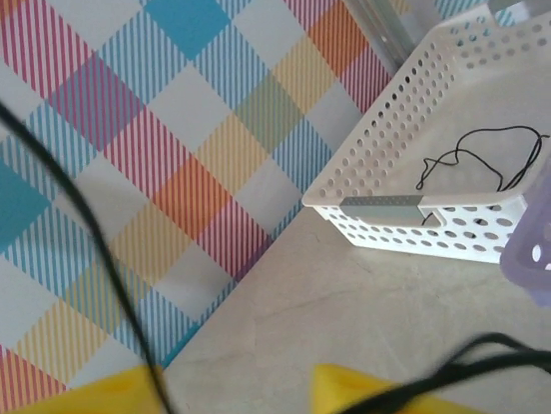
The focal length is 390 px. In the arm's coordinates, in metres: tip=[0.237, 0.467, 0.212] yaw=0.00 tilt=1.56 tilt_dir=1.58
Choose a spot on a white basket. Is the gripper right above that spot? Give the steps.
White basket: pixel (383, 170)
Spot straight below the gripper: below the picture
Offset right in the picture ≈ 0.088 m
Offset up in the picture ≈ 0.357 m
Picture right, in the arm's axes = (cos(yaw), sin(yaw)) = (cos(0.00), sin(0.00)) = (1.000, 0.000)
Picture up, in the arm's axes = (-sin(yaw), cos(yaw)) = (0.000, 1.000)
Move = offset right × picture right + offset up × picture up = 0.088 × (1.000, 0.000) + 0.357 × (0.000, 1.000) = (0.088, 0.357) m
Target = tip + move = (0.237, 0.467) + (0.088, 0.357) = (0.325, 0.824) m
Distance to move = √(0.088² + 0.357²) = 0.368 m
Lined up (within 0.02 m)? 0.368 ≥ 0.02, so no
